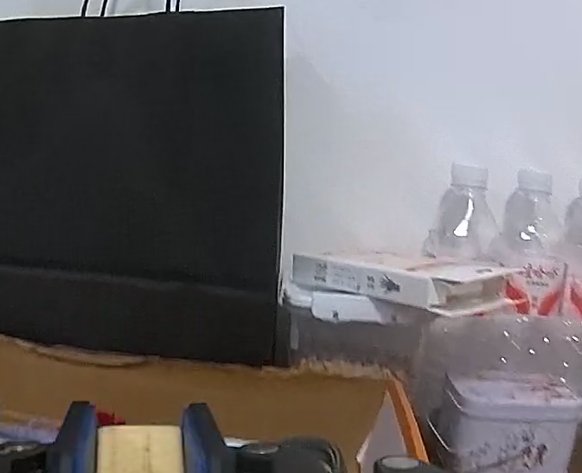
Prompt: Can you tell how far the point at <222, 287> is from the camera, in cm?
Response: 45.8 centimetres

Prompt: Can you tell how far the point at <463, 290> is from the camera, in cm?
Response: 42.9 centimetres

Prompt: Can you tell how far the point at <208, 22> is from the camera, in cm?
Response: 44.3 centimetres

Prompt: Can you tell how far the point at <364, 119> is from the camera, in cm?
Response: 55.8 centimetres

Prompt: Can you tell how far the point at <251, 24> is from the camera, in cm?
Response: 43.6 centimetres

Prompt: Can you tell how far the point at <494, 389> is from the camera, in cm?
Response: 46.1 centimetres

